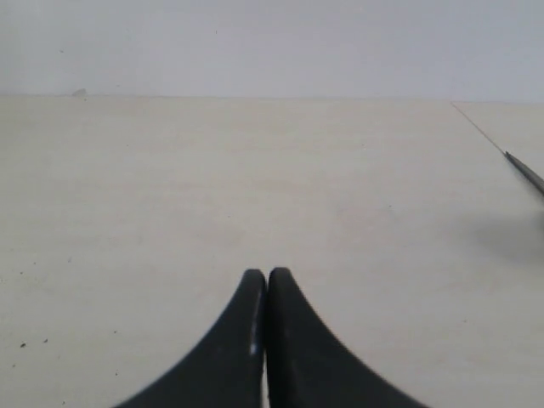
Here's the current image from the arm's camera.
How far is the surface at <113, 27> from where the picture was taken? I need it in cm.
~59.9 centimetres.

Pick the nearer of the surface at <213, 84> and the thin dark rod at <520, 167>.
The thin dark rod at <520, 167>.

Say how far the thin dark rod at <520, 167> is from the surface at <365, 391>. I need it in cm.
~53.3 centimetres.

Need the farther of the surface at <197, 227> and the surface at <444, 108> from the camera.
The surface at <444, 108>.

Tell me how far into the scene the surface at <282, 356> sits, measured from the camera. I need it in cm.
~7.7 centimetres.

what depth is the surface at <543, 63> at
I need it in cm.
~64.6 centimetres.

